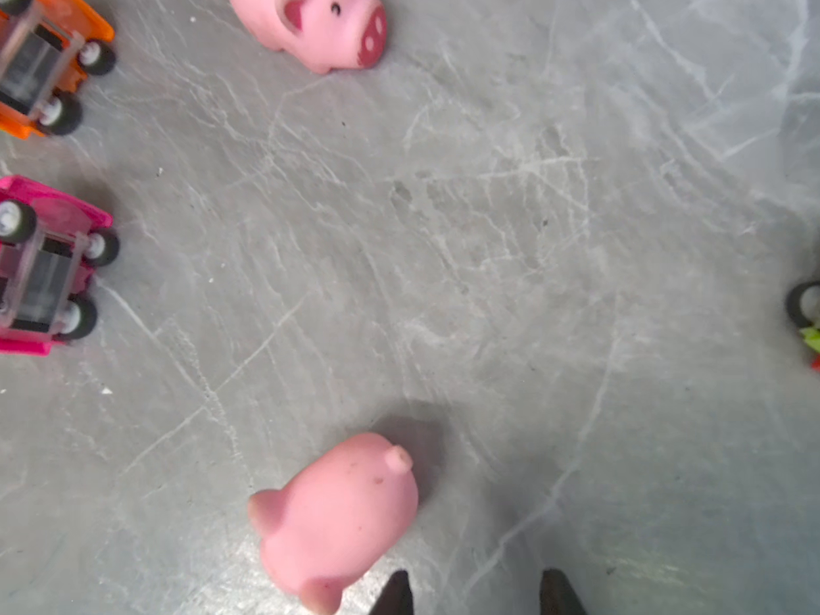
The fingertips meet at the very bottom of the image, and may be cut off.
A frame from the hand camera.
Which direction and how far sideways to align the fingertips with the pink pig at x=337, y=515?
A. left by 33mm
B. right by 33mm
A
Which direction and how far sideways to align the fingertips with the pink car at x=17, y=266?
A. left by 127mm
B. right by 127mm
A
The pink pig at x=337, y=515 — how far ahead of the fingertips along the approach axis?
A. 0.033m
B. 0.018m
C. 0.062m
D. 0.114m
B
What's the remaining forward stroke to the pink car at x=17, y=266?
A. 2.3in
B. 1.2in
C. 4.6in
A
